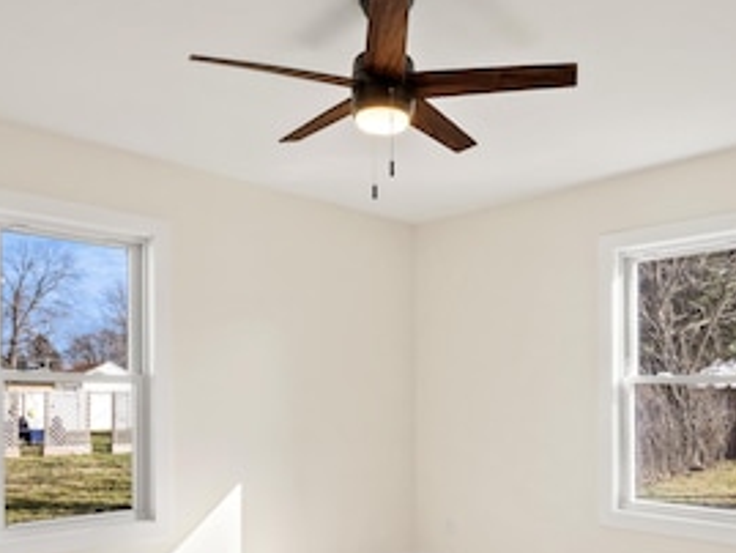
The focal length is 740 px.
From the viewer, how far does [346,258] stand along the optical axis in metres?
5.01

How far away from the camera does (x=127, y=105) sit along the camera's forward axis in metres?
3.39

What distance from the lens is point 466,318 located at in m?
5.06

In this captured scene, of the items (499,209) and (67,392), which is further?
(499,209)

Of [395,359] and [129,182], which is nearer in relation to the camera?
[129,182]

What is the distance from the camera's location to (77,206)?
3738 millimetres

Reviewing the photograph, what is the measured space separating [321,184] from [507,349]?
1580 mm

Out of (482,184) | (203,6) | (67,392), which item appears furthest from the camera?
(482,184)

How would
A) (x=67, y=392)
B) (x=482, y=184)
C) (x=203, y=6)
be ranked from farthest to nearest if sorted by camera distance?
(x=482, y=184)
(x=67, y=392)
(x=203, y=6)

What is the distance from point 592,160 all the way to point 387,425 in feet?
7.36

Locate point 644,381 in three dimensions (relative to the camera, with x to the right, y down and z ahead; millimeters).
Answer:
(1587, 623, 4141)

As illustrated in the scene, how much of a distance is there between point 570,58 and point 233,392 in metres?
2.52

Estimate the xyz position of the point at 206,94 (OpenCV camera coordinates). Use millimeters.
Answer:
(-673, -731, 3261)

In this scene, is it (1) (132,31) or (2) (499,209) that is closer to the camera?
(1) (132,31)

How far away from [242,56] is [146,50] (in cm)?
35

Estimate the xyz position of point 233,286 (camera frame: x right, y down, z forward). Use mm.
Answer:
(-778, 86, 4350)

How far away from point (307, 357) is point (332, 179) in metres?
1.12

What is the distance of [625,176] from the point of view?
4313mm

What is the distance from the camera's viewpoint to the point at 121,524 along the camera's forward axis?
3705 mm

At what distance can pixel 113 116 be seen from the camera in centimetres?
351

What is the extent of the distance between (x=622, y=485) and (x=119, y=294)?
3.04m

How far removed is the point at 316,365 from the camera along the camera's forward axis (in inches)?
186

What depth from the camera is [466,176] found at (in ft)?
14.2
